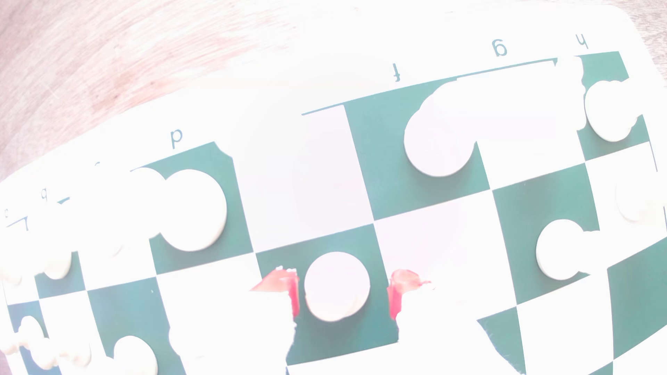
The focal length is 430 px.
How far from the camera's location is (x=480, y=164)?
126mm

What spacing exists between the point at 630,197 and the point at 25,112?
0.260 m

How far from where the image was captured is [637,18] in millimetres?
127

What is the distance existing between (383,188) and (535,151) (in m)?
0.051

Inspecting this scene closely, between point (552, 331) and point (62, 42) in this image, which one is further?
point (62, 42)

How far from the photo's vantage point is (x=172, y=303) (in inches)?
5.06

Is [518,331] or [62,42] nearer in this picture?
[518,331]

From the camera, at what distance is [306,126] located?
0.130 m

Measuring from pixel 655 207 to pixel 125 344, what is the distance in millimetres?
200

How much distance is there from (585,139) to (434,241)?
64mm

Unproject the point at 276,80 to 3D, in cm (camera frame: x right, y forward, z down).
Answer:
(-2.4, 13.2, -3.8)

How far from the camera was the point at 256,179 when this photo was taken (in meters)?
0.130

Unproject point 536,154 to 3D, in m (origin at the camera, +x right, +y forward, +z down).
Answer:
(0.060, 0.125, -0.014)

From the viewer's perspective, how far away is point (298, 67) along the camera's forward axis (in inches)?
5.20

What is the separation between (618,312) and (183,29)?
0.190 m

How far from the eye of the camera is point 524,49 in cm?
12.8

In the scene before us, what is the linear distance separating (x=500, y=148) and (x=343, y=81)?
0.053 m

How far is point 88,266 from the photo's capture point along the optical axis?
0.132m

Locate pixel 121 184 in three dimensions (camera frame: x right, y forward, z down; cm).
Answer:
(-8.1, 13.3, -0.4)

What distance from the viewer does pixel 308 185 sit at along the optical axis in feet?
0.422
